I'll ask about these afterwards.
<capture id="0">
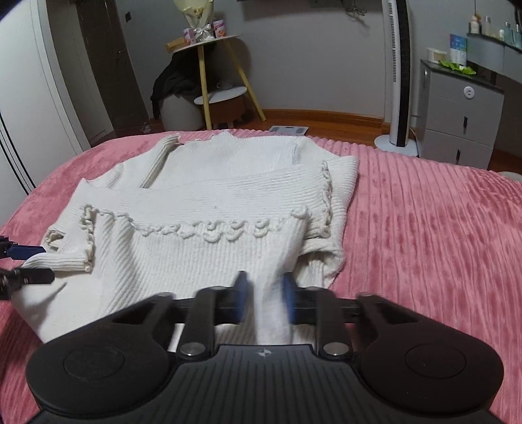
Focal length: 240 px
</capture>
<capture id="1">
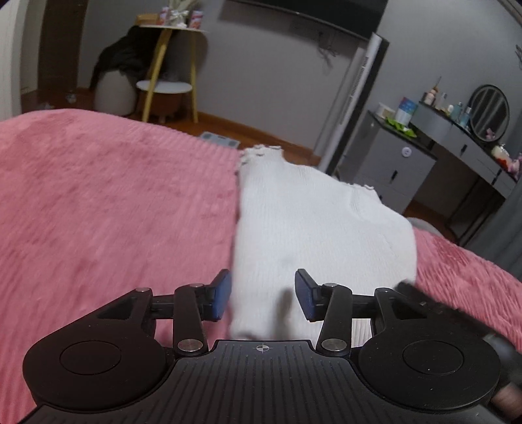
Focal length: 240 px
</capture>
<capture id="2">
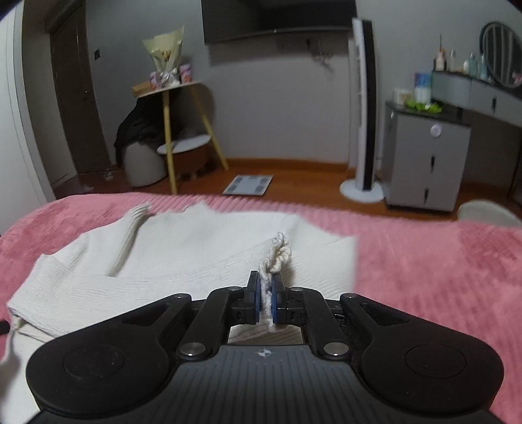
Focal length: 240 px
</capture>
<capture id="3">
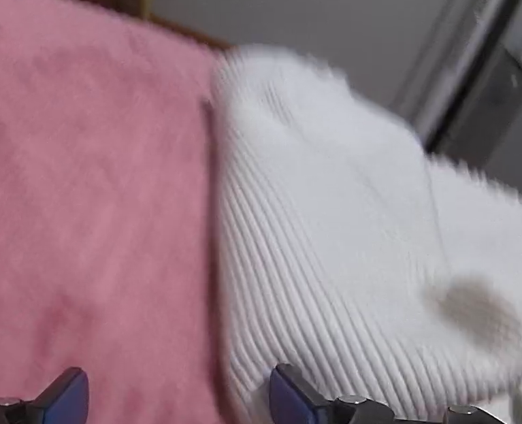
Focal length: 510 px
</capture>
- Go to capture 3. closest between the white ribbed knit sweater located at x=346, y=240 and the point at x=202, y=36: the white ribbed knit sweater located at x=346, y=240
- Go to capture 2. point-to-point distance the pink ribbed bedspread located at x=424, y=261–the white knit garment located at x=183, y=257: 26.7 cm
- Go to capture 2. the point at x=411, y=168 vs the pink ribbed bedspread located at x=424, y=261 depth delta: 77.3 cm
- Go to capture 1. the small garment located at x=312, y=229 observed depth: 25.3 cm
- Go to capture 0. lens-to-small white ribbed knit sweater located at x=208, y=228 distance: 17.0 cm
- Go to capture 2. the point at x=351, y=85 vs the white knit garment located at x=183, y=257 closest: the white knit garment located at x=183, y=257
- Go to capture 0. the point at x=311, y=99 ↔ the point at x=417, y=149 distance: 80.6 cm
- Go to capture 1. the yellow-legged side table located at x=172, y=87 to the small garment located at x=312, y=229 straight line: 152.1 cm
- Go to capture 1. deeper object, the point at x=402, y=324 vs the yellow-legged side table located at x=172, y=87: the yellow-legged side table located at x=172, y=87
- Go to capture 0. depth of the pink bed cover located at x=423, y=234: 18.1 cm
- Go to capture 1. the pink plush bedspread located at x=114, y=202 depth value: 25.0 cm
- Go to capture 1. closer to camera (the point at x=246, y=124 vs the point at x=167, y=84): the point at x=167, y=84
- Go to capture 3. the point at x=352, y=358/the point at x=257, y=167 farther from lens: the point at x=257, y=167
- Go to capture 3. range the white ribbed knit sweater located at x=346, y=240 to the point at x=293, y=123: 9.0 cm
